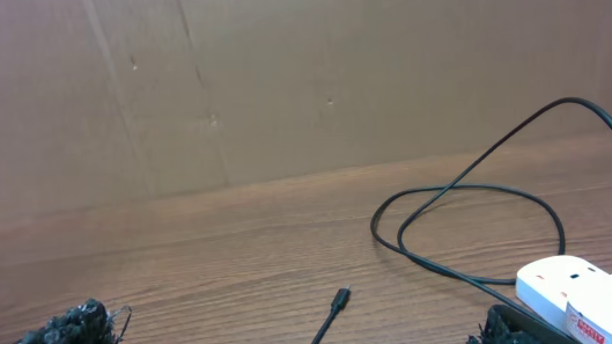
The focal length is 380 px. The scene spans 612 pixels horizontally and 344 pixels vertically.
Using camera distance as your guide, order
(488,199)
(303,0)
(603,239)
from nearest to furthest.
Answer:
(603,239)
(488,199)
(303,0)

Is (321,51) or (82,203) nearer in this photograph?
(321,51)

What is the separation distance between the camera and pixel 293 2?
54.6 cm

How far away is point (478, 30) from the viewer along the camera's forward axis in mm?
551

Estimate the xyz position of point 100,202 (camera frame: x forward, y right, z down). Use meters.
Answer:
(0.680, -0.378, 0.055)

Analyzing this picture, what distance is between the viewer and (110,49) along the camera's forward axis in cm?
57.9

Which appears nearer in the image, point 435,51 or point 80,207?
point 435,51

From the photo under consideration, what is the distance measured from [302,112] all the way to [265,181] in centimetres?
13.3

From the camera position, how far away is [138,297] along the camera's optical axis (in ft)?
1.36

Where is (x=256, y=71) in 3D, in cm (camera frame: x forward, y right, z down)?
(58.5, -7.7, -15.5)

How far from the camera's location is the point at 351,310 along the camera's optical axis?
0.34m

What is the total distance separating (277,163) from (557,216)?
1.327 ft

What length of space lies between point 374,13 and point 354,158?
0.22 metres

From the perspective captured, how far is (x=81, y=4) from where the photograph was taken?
1.823ft

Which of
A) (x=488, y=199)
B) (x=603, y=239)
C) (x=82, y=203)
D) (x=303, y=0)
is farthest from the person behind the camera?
(x=82, y=203)

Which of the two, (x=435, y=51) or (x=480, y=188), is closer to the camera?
(x=480, y=188)

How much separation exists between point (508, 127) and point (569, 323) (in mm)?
411

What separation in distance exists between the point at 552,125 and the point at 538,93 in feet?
0.20

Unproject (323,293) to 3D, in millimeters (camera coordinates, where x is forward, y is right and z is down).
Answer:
(368, 17, 121)

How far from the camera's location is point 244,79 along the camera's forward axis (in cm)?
59.0

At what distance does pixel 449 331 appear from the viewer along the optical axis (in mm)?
302

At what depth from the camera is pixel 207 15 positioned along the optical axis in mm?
557

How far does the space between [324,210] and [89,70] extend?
431 mm
